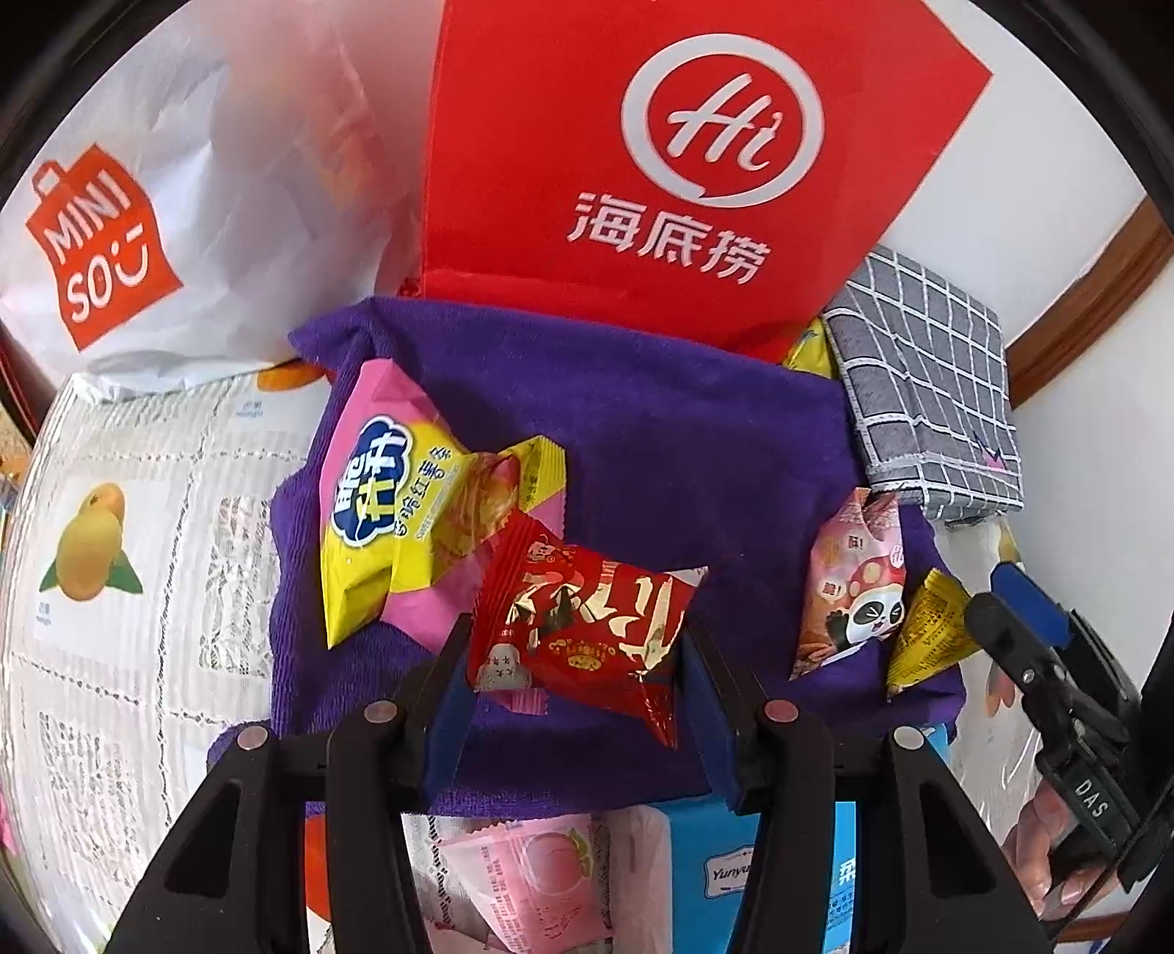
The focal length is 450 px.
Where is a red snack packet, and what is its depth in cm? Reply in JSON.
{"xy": [588, 632], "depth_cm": 10.3}
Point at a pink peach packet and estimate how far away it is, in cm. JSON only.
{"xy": [536, 881], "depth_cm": 11.5}
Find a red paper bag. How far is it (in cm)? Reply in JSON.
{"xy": [661, 147], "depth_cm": 13.4}
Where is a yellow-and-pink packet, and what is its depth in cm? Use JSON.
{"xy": [397, 514], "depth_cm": 11.8}
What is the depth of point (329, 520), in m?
0.129
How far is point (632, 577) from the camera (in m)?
0.113
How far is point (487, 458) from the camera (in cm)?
14.1
